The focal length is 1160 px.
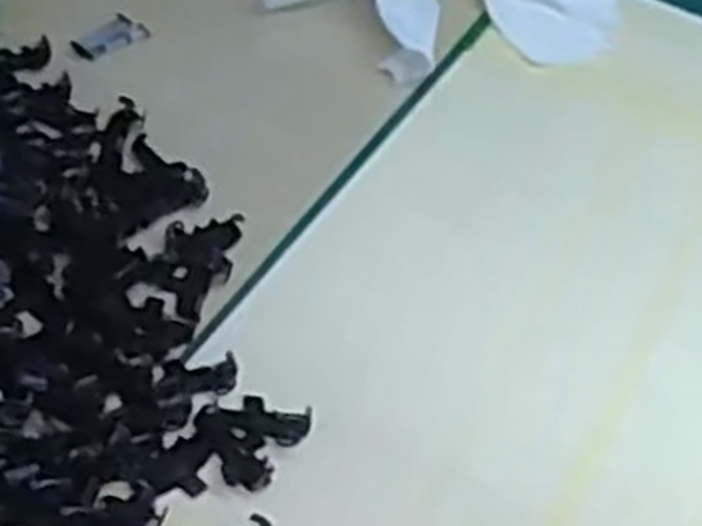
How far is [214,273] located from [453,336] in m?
0.114

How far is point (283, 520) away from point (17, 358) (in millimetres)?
126

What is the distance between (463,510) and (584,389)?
0.097m

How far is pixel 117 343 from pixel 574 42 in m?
0.392

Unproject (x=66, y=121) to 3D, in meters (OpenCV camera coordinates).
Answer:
(-0.147, -0.075, 0.596)

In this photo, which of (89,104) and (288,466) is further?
(89,104)

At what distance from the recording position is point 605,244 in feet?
2.078

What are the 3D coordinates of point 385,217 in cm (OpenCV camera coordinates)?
(1.5, -2.2, 61.0)

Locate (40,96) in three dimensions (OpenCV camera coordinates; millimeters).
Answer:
(-163, -90, 606)

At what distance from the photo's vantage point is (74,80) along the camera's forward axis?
2.047 ft

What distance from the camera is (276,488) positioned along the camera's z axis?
469 millimetres

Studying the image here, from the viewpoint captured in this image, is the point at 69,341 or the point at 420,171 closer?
the point at 69,341

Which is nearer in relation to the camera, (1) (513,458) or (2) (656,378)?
(1) (513,458)

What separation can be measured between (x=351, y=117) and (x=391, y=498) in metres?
0.258

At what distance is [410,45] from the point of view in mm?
686

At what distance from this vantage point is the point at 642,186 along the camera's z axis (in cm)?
67.6

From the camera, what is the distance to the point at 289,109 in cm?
66.2

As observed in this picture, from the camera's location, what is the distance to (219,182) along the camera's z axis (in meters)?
0.595

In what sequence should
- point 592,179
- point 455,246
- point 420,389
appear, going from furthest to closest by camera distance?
point 592,179, point 455,246, point 420,389

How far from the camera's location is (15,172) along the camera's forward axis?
1.759ft

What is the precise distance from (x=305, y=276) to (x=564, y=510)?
0.159 meters

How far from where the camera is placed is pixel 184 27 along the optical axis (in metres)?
0.694

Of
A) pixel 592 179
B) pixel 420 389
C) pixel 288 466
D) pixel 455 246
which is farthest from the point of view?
pixel 592 179
